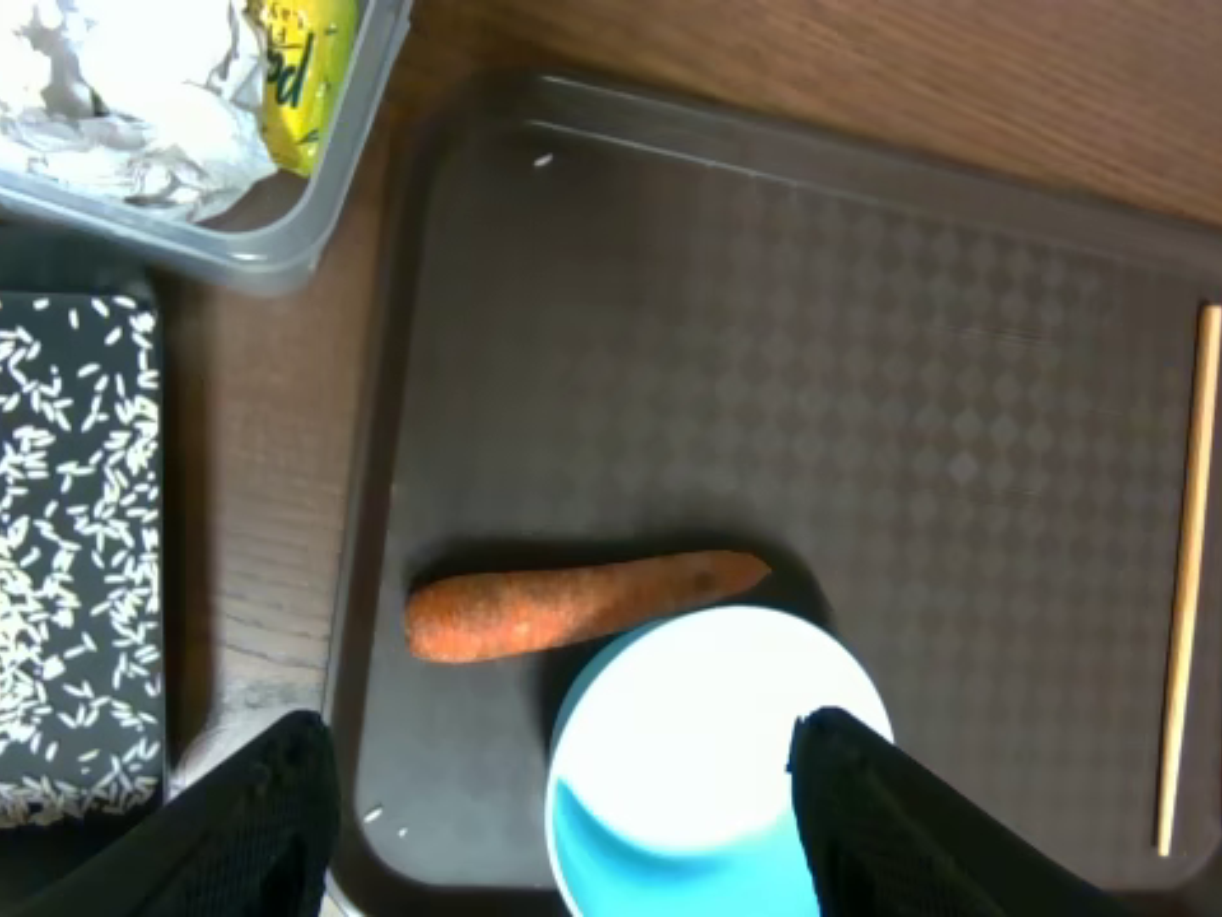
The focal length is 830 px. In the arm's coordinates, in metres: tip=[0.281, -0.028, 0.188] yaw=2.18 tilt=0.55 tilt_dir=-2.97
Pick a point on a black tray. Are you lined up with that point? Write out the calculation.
Black tray: pixel (810, 347)
Spot straight below the gripper: (411, 575)
Offset right in the picture ≈ 0.151 m
Offset up in the picture ≈ 0.086 m
Picture right, in the arm's axes = (cos(yaw), sin(yaw)) = (cos(2.18), sin(2.18)) = (-0.572, 0.820)
Picture up, in the arm's axes = (-sin(yaw), cos(yaw)) = (-0.820, -0.572)
Move = offset right × picture right + offset up × picture up = 0.151 × (-0.572, 0.820) + 0.086 × (-0.820, -0.572) = (-0.157, 0.075) m
Target = tip + move = (0.281, -0.028) + (-0.157, 0.075) = (0.124, 0.047) m
Length of the move = √((-0.157)² + 0.075²) = 0.174 m
Lined up (within 0.02 m)? 0.174 ≥ 0.02, so no
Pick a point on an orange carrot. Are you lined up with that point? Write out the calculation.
Orange carrot: pixel (487, 615)
Spot straight below the gripper: (411, 575)
Offset right in the picture ≈ 0.022 m
Offset up in the picture ≈ -0.010 m
Picture right, in the arm's axes = (cos(yaw), sin(yaw)) = (cos(2.18), sin(2.18)) = (-0.572, 0.820)
Picture up, in the arm's axes = (-sin(yaw), cos(yaw)) = (-0.820, -0.572)
Move = offset right × picture right + offset up × picture up = 0.022 × (-0.572, 0.820) + (-0.010) × (-0.820, -0.572) = (-0.004, 0.024) m
Target = tip + move = (0.281, -0.028) + (-0.004, 0.024) = (0.277, -0.004) m
Length of the move = √((-0.004)² + 0.024²) = 0.024 m
Lined up (within 0.02 m)? 0.024 ≥ 0.02, so no
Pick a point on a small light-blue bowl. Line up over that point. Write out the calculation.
Small light-blue bowl: pixel (673, 841)
Spot straight below the gripper: (411, 575)
Offset right in the picture ≈ 0.098 m
Offset up in the picture ≈ -0.100 m
Picture right, in the arm's axes = (cos(yaw), sin(yaw)) = (cos(2.18), sin(2.18)) = (-0.572, 0.820)
Picture up, in the arm's axes = (-sin(yaw), cos(yaw)) = (-0.820, -0.572)
Move = offset right × picture right + offset up × picture up = 0.098 × (-0.572, 0.820) + (-0.100) × (-0.820, -0.572) = (0.026, 0.138) m
Target = tip + move = (0.281, -0.028) + (0.026, 0.138) = (0.307, 0.110) m
Length of the move = √(0.026² + 0.138²) = 0.140 m
Lined up to begin with (within 0.02 m)? 0.140 ≥ 0.02, so no
